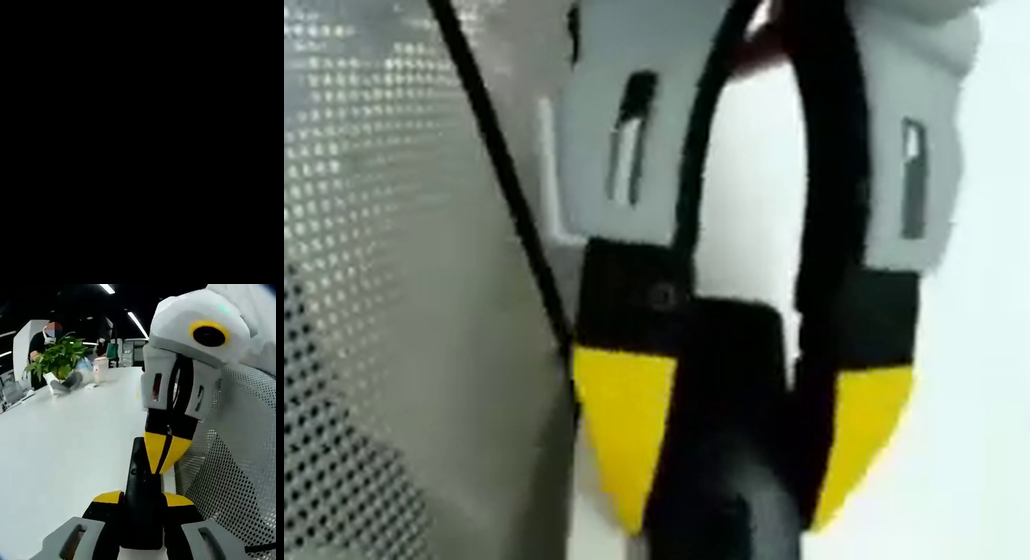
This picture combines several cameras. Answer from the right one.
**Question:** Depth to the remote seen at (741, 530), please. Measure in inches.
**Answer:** approximately 5 in

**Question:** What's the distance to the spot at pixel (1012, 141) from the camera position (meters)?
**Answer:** approximately 0.26 m

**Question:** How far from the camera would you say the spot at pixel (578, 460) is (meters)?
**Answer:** approximately 0.14 m

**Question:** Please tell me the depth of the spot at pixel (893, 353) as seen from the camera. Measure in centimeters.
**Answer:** approximately 12 cm

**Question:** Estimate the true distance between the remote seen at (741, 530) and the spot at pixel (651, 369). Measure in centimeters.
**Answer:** approximately 4 cm

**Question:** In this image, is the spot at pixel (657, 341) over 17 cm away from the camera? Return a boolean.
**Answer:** false

